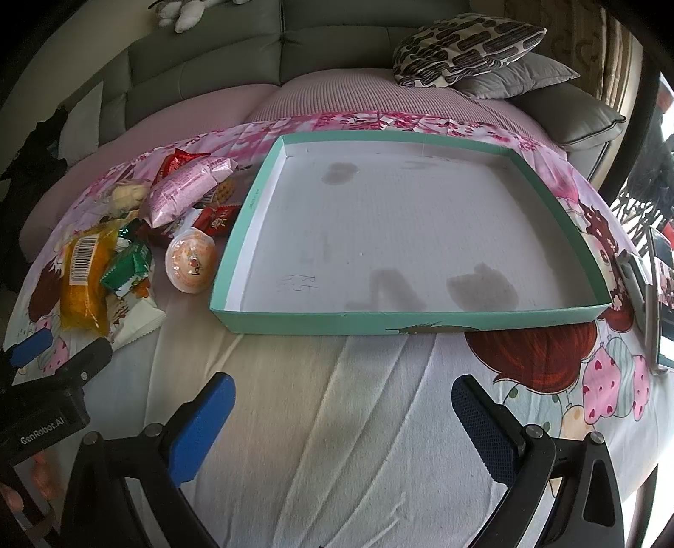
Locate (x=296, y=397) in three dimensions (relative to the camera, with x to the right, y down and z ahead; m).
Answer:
(-0.023, 0.068, 0.131)

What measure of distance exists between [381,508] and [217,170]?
0.903 feet

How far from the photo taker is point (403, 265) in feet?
0.590

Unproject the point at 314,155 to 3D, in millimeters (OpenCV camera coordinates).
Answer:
(-26, -138, 280)

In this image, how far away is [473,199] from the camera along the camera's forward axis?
0.737 ft

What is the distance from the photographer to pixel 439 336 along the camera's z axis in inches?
5.83

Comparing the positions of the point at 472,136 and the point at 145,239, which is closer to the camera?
the point at 145,239

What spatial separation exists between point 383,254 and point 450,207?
0.090 metres

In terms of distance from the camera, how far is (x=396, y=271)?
17.7cm

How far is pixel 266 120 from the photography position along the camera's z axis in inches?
17.08

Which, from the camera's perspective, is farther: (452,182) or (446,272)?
(452,182)

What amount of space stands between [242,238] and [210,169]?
3.30 inches

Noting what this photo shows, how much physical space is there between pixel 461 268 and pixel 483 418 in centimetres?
12.4

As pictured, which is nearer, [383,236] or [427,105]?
[383,236]

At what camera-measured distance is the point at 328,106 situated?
1.390ft

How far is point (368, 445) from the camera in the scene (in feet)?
0.370

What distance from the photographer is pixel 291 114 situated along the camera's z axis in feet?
1.386

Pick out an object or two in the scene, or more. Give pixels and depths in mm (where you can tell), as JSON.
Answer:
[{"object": "round bun", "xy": [191, 263], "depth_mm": 173}, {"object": "shallow tray", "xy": [235, 271], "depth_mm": 171}, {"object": "sofa", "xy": [337, 45]}]
